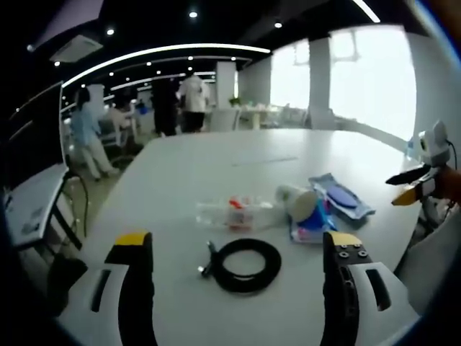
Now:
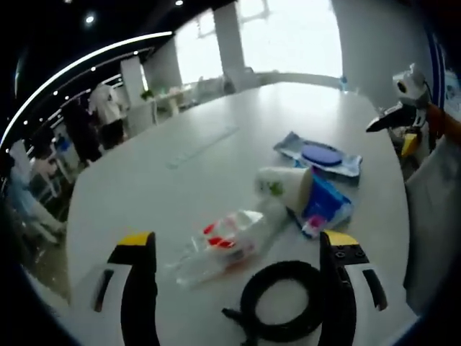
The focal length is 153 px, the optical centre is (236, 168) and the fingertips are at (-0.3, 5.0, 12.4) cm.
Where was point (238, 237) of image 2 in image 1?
[247, 207]
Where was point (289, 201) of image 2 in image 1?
[288, 206]
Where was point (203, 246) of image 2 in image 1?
[225, 203]
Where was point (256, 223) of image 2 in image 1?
[263, 207]
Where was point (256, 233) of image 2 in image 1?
[260, 214]
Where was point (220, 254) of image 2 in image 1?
[231, 210]
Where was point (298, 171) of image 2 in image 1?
[304, 190]
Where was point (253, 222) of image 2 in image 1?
[262, 205]
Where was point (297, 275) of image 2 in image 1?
[265, 254]
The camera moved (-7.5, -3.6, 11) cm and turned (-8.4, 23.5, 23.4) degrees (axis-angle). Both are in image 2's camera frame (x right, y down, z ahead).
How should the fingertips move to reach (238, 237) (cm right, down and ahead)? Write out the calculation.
In image 1: (247, 207)
Lens distortion: too large to triangulate
Estimated depth ≈ 16.0 cm
Right of the camera ≈ 0.2 cm
Down from the camera ≈ 7.7 cm
From the fingertips = (right, down, depth) − fingertips = (0.2, 7.7, 16.0) − (-0.3, 5.0, 12.4) = (0.5, 2.7, 3.6) cm
Would closing now pinch that exact spot? no
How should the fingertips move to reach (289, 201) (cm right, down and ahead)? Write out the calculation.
In image 1: (288, 206)
Lens distortion: small
With the camera's turn undone = (288, 206) rotated by (8.4, -23.5, -23.4) degrees = (230, 172)
Disparity in x = 230 − 289 = -59 px
Pixels from centre = 230 − 236 = -6 px
Depth = (focal length × move right − pixels from centre × move ahead) ÷ disparity = (153 × (-7.5) − (-6) × 11) ÷ (-59) = (-1147.5 − (-66)) ÷ (-59) = -1081.5 ÷ (-59) = 18.3 cm
Right of the camera ≈ 6.6 cm
Down from the camera ≈ 4.1 cm
From the fingertips = (right, down, depth) − fingertips = (6.6, 4.1, 18.3) − (-0.3, 5.0, 12.4) = (6.9, -0.9, 5.9) cm
Would closing now pinch that exact spot? no
